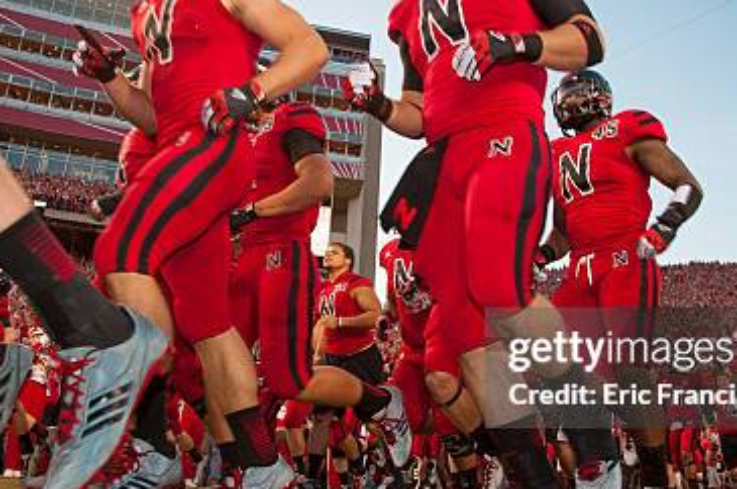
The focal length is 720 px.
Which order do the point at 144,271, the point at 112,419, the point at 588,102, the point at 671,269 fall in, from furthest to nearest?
the point at 671,269, the point at 588,102, the point at 144,271, the point at 112,419

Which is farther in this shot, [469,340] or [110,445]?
[469,340]

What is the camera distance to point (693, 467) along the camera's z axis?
11.4 meters

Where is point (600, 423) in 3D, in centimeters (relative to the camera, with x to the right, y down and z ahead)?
(115, 89, 357)

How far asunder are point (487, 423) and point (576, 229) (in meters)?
2.13

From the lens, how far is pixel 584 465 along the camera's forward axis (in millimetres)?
3576

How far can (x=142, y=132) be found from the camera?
3.71 m

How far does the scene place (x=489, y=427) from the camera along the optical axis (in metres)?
2.58

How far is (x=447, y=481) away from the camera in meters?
10.0

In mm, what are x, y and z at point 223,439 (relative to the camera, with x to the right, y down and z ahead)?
(-651, 872, 3237)

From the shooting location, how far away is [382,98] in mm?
3216

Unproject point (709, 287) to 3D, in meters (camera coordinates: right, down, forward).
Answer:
(18.22, 2.30, 38.20)

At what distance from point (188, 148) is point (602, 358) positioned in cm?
267

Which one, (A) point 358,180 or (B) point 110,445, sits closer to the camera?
(B) point 110,445

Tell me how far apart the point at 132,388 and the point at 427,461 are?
8.72 meters

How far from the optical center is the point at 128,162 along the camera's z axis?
4.13m

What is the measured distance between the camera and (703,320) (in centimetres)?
2705

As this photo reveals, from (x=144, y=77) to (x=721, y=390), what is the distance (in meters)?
8.34

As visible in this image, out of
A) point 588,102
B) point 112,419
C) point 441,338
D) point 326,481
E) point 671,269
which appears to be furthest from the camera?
point 671,269

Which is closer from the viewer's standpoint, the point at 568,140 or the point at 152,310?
the point at 152,310

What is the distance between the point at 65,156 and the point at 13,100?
4.15 meters

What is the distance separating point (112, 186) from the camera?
137ft

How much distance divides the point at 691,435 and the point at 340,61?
39940 mm
